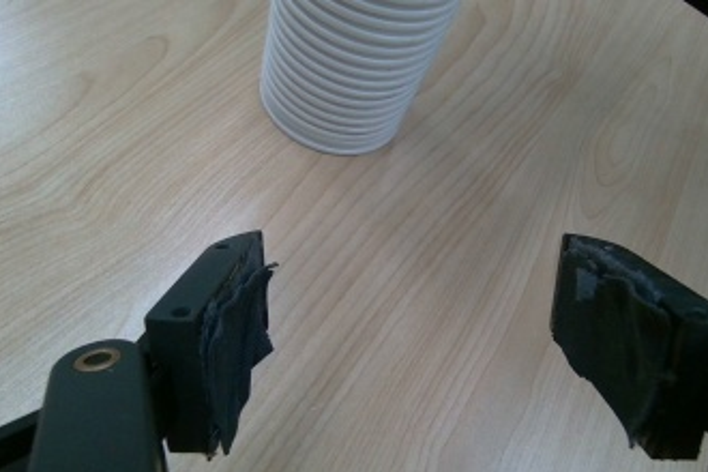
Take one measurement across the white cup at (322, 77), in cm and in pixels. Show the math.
Real size ≈ 7.1 cm
Edges: (262, 77), (421, 77)
Size in the image = 421 - 262 = 159 px
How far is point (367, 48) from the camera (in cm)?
17.0
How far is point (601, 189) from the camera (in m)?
0.26
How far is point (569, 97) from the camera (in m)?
0.29
